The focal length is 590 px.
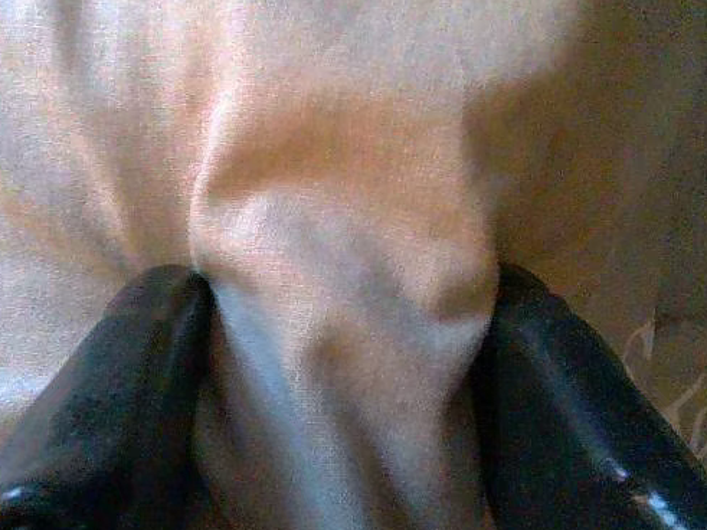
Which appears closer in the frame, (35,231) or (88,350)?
(88,350)

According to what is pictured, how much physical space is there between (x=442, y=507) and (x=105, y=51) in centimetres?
7.7

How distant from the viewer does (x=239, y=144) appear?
0.246ft

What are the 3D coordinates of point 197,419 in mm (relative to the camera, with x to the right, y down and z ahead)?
(-22, 22, 80)

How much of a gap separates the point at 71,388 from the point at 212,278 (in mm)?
27

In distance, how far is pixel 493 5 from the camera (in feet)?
0.23

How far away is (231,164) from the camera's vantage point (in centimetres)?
7.6

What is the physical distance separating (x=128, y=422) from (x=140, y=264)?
37mm

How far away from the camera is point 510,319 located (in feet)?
0.24

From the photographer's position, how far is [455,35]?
0.07 meters

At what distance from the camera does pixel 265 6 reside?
7.2 centimetres

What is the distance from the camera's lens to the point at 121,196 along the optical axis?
87 mm

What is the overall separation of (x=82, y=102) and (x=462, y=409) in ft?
0.23

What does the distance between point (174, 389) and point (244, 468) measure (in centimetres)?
1.8

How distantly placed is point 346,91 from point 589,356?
0.04 meters

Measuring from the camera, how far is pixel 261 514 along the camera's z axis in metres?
0.08

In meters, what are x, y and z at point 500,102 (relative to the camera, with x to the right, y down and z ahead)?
(0.017, -0.019, 0.070)

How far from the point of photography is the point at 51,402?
5.8cm

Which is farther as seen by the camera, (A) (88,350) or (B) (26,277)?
(B) (26,277)

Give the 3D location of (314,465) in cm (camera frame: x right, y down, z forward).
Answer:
(-0.5, 2.5, 7.2)
